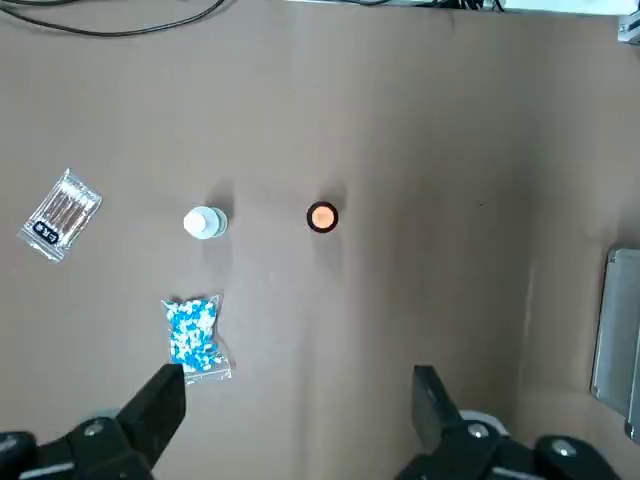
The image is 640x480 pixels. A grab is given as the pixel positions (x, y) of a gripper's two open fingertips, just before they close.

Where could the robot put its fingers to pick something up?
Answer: [[203, 201], [204, 245]]

